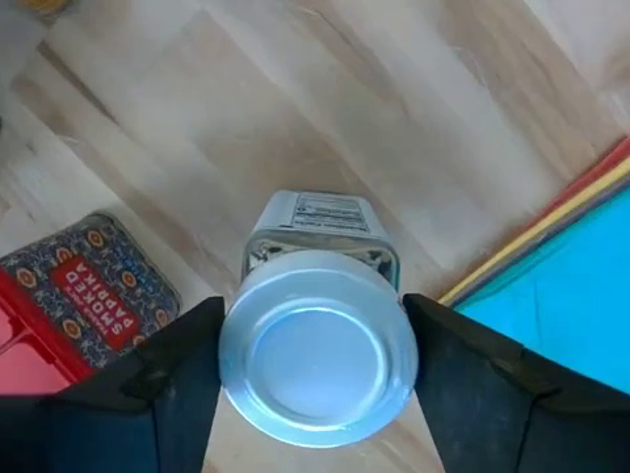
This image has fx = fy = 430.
> Point (289, 407) — depth in cm?
8.8
> What's the camera depth reading for point (347, 121) in cm?
18.3
> Work out how far point (599, 360) is from the camera's viewpoint. Use cm.
19.2
> How much farther away does point (120, 279) sit than point (505, 358) in cm?
10.1
> is point (64, 243) nearer to camera compared to point (326, 390)
Reply YES or NO.
NO.
